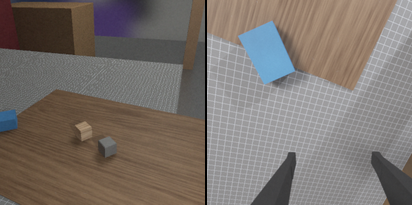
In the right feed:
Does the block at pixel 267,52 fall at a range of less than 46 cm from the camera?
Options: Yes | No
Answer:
Yes
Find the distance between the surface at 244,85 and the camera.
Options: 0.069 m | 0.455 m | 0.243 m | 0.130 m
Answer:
0.243 m
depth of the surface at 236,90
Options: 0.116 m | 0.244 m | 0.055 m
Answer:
0.244 m
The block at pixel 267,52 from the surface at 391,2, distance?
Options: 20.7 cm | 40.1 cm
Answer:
20.7 cm
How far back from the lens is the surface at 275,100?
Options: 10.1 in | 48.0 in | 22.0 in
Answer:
10.1 in
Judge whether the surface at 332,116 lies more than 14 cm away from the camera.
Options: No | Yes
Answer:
Yes
